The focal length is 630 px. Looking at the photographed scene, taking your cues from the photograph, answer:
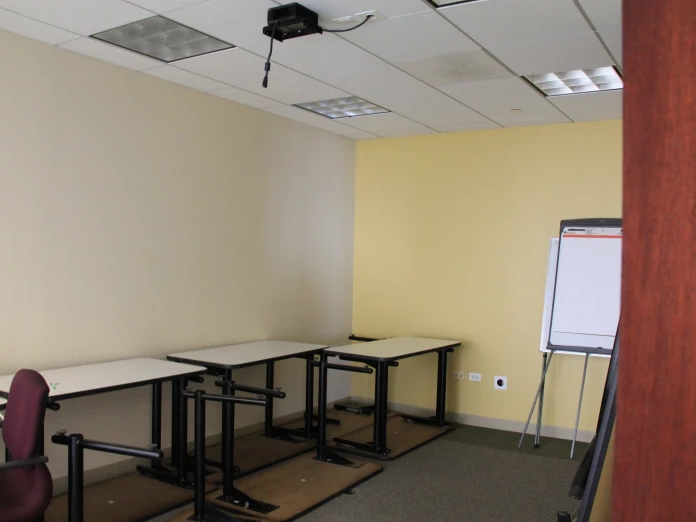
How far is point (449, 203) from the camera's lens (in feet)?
19.0

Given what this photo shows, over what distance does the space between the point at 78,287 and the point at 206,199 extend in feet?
3.92

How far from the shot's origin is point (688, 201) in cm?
120

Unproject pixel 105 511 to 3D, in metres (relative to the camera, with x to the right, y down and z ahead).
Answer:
(-1.34, 1.38, 3.45)

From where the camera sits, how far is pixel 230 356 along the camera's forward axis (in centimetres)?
425

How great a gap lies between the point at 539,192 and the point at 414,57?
2213 millimetres

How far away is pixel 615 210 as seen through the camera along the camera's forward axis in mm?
5029

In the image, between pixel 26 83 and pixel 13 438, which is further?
pixel 26 83

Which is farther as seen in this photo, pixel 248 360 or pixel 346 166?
pixel 346 166

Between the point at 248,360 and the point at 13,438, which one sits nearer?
the point at 13,438

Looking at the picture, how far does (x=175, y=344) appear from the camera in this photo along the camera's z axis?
4.41 meters

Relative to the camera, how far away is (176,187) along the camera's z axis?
4.39 m

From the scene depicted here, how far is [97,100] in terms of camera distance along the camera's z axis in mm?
3846

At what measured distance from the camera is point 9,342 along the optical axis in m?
3.45

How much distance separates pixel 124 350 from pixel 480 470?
2.57 meters

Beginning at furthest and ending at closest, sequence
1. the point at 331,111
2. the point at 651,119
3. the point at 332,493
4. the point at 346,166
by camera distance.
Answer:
the point at 346,166
the point at 331,111
the point at 332,493
the point at 651,119

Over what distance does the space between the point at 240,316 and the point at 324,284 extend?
114 centimetres

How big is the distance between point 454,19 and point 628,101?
195 centimetres

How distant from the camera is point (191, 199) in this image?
4.50 meters

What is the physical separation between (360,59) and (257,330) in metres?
2.41

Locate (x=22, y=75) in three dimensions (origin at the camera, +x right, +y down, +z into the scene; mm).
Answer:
(-1804, -1028, 3465)

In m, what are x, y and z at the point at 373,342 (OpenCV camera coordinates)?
(0.22, 0.70, 5.34)

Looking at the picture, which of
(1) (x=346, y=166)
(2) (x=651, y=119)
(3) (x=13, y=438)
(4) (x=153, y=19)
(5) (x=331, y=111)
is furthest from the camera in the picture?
(1) (x=346, y=166)
